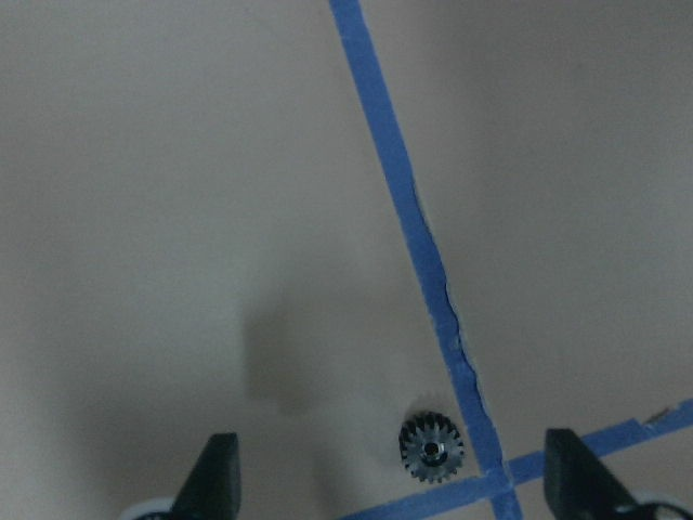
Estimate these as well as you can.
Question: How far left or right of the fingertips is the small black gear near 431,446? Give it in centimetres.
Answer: 1.7 cm right

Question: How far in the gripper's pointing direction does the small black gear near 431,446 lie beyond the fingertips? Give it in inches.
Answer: 0.7 in

